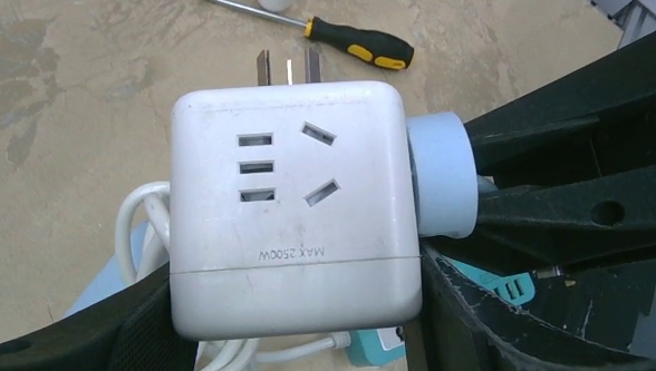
Query: Which has more distance from the camera: pixel column 21, row 38 or pixel column 512, row 157?
a) pixel column 512, row 157
b) pixel column 21, row 38
Result: b
Query: Which has more distance from the camera: pixel column 237, row 97 or pixel column 152, row 39?
a) pixel column 152, row 39
b) pixel column 237, row 97
Result: a
Query: Which has more distance from the camera: pixel column 113, row 243 or pixel column 386, row 133?
a) pixel column 386, row 133
b) pixel column 113, row 243
Result: b
Query: For the log: distance between pixel column 21, row 38 and pixel column 237, row 97?
a) 655 mm
b) 320 mm
c) 458 mm
Result: b
Query: Not the pixel distance, the real one: how far is pixel column 152, row 39 from pixel column 512, row 157?
a) 599 mm
b) 309 mm
Result: b
